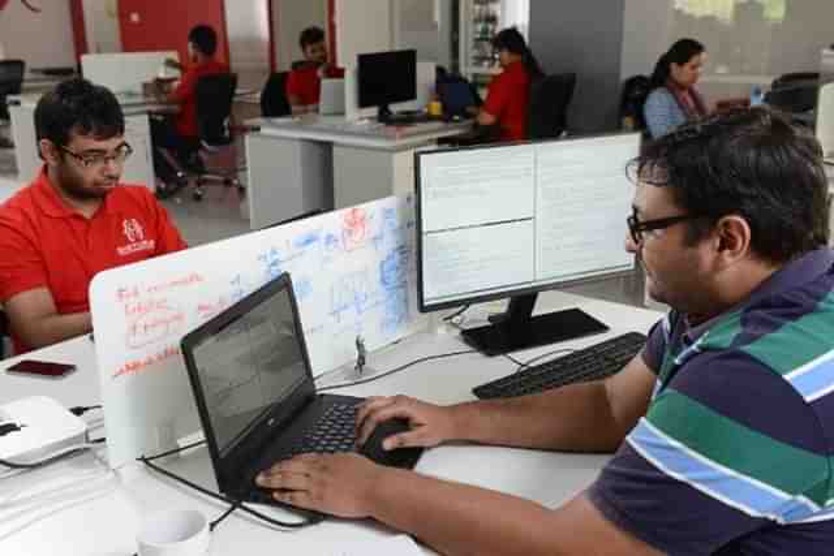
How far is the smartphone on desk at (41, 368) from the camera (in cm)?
166.0
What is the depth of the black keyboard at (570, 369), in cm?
162.6
